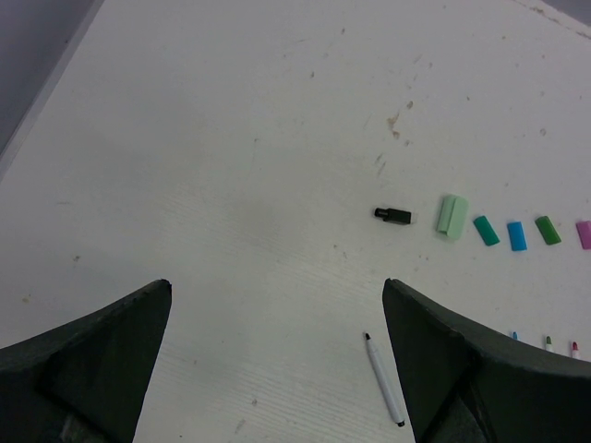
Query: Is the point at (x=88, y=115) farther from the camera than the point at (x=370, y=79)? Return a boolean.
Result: false
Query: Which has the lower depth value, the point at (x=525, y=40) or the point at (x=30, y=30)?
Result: Out of the point at (x=525, y=40) and the point at (x=30, y=30), closest to the camera is the point at (x=30, y=30).
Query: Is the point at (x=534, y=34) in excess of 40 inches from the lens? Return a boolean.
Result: false
